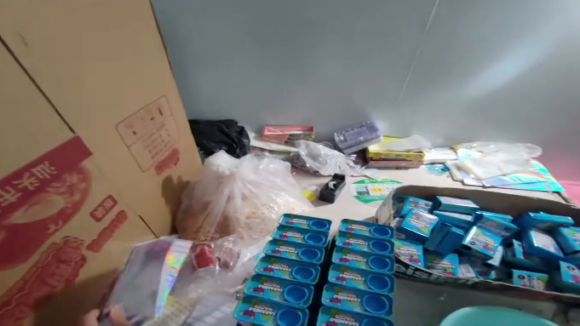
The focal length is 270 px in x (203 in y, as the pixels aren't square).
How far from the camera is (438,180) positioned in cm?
109.1

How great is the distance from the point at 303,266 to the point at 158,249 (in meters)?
0.345

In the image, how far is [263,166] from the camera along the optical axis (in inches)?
33.53

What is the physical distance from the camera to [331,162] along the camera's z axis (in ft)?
3.501

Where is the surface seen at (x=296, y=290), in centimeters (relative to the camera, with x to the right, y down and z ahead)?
(0.8, 20.3, 29.7)

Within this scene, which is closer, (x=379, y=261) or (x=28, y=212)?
(x=379, y=261)

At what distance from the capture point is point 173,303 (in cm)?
59.8

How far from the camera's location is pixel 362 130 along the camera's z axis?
1.174m

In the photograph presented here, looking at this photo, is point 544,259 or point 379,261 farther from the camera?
point 544,259

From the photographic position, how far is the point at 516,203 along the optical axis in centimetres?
80.0

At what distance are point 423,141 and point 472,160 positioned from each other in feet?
0.739

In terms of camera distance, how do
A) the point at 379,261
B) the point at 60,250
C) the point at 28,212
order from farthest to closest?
the point at 60,250, the point at 28,212, the point at 379,261

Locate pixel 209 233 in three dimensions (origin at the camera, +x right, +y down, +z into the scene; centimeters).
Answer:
(-24.0, 27.9, 76.5)

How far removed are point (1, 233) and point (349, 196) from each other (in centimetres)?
90.1

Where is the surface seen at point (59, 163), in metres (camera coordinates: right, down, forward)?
(-0.369, 0.001, 0.432)

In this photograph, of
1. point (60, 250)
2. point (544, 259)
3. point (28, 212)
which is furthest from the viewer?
point (544, 259)

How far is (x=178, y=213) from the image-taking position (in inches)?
32.06

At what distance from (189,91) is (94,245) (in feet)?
3.235

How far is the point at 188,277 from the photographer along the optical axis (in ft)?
2.110

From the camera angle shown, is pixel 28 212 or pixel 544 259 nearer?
pixel 28 212

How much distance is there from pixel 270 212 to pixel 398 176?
61.8 cm

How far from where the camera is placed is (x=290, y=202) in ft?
2.798

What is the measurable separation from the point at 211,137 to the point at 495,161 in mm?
1181
